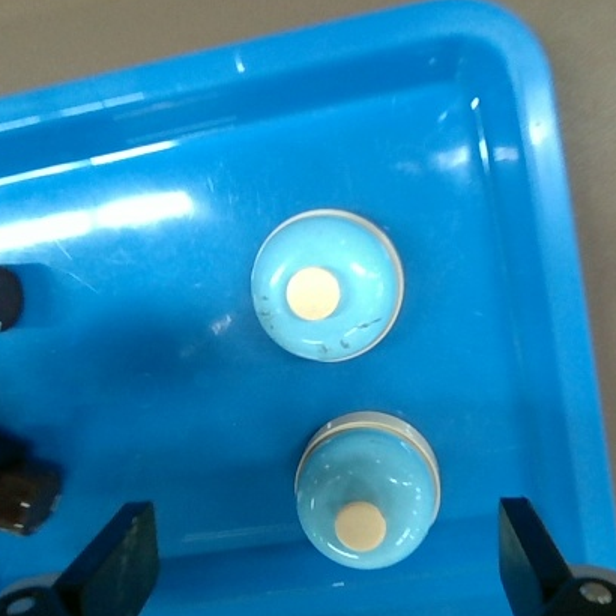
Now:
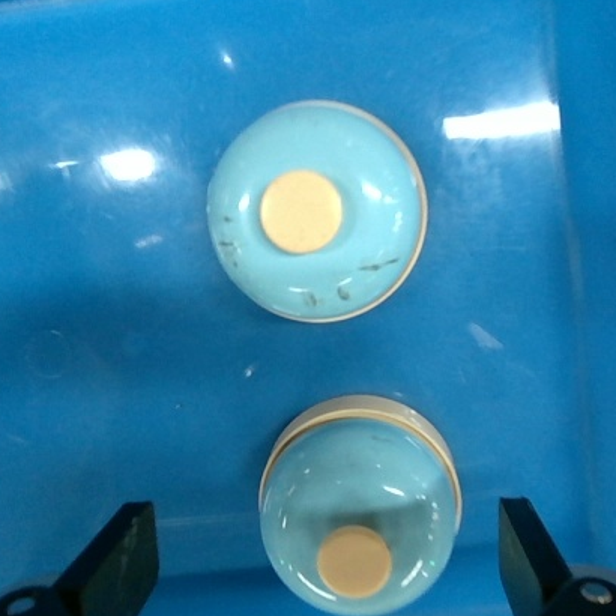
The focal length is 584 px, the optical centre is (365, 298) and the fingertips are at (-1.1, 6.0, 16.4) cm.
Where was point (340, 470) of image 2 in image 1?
[350, 465]
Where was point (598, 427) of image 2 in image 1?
[537, 430]
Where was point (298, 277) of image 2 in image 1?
[313, 334]
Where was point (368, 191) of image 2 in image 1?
[357, 275]
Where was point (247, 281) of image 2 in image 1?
[279, 338]
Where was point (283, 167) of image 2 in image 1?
[299, 264]
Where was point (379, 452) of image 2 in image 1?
[377, 452]
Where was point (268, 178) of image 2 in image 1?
[290, 271]
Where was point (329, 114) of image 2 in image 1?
[329, 223]
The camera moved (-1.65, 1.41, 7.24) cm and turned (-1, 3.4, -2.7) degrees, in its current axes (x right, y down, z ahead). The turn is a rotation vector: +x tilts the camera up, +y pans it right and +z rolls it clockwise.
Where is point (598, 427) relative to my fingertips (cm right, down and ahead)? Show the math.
Match in image 1: (537, 430)
Lens distortion: small
Without the rotation = (537, 430) rotated by (1, -3.4, 2.7) degrees = (493, 424)
Parallax in x = 493 − 598 = -105 px
Pixels from centre = 493 − 365 = 128 px
Depth = (focal length × move right − pixels from centre × move ahead) ÷ parallax = (584 × (-1.65) − 128 × 7.24) ÷ (-105) = (-963.6 − 926.72) ÷ (-105) = -1890.32 ÷ (-105) = 18.0 cm
Right of the camera = (x − centre x) × depth ÷ focal length = (598 − 365) × 18.0 ÷ 584 = 7.2 cm
Down from the camera = (y − centre y) × depth ÷ focal length = (427 − 298) × 18.0 ÷ 584 = 4.0 cm
From the fingertips = (right, down, depth) − fingertips = (7.2, 4.0, 18.0) − (-1.1, 6.0, 16.4) = (8.3, -2.0, 1.6) cm
Between the fingers? no
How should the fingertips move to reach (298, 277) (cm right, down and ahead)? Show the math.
Match in image 1: (313, 334)
Lens distortion: small
Without the rotation = (313, 334) rotated by (1, -3.4, 2.7) degrees = (277, 321)
Parallax in y = 321 − 277 = 44 px
Pixels from centre = 321 − 298 = 23 px
Depth = (focal length × move down − pixels from centre × move ahead) ÷ parallax = (584 × 1.41 − 23 × 7.24) ÷ 44 = (823.44 − 166.52) ÷ 44 = 656.92 ÷ 44 = 14.9 cm
Right of the camera = (x − centre x) × depth ÷ focal length = (298 − 365) × 14.9 ÷ 584 = -1.7 cm
Down from the camera = (y − centre y) × depth ÷ focal length = (277 − 298) × 14.9 ÷ 584 = -0.5 cm
From the fingertips = (right, down, depth) − fingertips = (-1.7, -0.5, 14.9) − (-1.1, 6.0, 16.4) = (-0.6, -6.5, -1.5) cm
Between the fingers? no
